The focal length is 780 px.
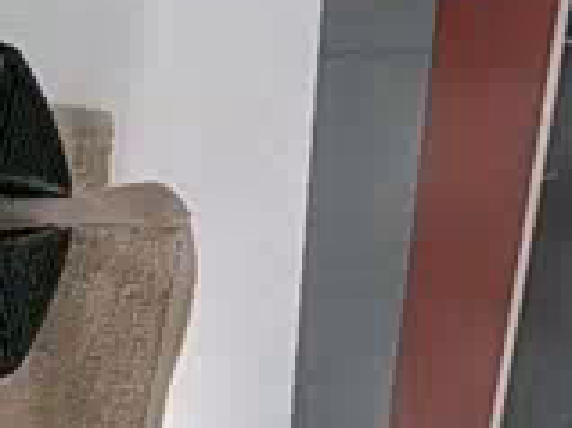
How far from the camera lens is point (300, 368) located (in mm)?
1946

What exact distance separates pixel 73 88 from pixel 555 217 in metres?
3.095

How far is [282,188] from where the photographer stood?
1.466 feet

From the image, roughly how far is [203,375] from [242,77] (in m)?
0.166

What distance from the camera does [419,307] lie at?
2388mm

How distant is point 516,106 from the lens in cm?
260.9

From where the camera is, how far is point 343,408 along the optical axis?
2.166 meters

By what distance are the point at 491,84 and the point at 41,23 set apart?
2.248 meters

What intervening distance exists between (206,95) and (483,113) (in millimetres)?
2155

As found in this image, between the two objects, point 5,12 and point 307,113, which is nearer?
point 5,12

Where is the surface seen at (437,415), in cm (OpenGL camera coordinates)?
(53.4, -70.8, -271.5)

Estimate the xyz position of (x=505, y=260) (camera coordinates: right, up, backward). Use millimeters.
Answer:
(823, -175, -2872)

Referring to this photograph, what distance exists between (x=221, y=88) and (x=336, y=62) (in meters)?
1.403

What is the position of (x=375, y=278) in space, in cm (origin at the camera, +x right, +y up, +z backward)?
(25.1, -17.8, -214.0)

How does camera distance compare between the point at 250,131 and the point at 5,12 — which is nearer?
the point at 5,12

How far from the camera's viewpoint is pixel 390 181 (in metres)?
2.073

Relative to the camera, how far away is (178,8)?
14.43 inches

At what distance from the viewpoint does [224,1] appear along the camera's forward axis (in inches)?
15.14

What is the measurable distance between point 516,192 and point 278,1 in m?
2.530

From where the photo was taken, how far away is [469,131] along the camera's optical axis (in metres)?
2.377
